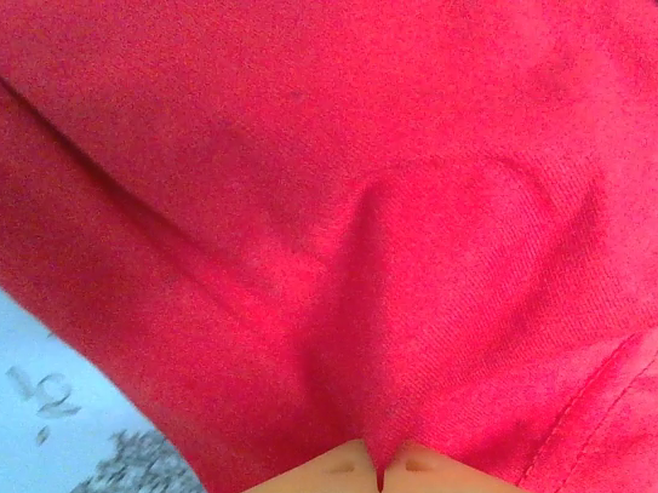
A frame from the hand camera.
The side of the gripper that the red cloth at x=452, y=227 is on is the right.
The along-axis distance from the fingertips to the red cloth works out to 14 mm.
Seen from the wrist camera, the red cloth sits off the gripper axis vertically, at 44 mm up.
